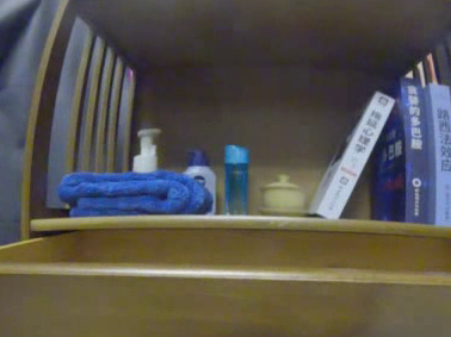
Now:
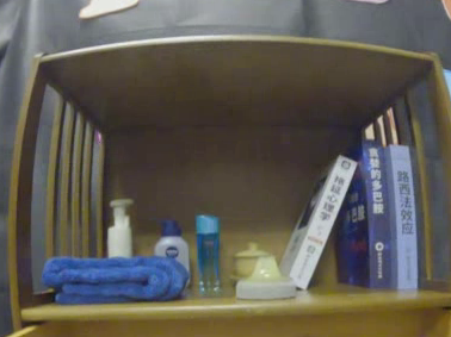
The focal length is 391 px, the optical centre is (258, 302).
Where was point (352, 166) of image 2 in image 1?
[390, 102]
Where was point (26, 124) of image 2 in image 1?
[53, 49]
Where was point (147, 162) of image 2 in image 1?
[179, 99]
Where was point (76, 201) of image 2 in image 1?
[102, 130]
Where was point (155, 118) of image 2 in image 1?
[189, 54]
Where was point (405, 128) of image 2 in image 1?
[445, 70]
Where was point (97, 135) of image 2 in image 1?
[128, 71]
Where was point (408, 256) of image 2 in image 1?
[447, 193]
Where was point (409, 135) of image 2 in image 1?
[450, 76]
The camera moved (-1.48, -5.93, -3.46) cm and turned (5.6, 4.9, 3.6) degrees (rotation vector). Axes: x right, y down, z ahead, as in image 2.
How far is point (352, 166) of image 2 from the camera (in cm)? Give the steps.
In image 1: (390, 102)
Lens distortion: too large to triangulate
Depth by eye: about 59.0 cm
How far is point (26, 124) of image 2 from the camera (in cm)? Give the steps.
In image 1: (53, 49)
Lens distortion: too large to triangulate
Depth by eye: about 36.5 cm
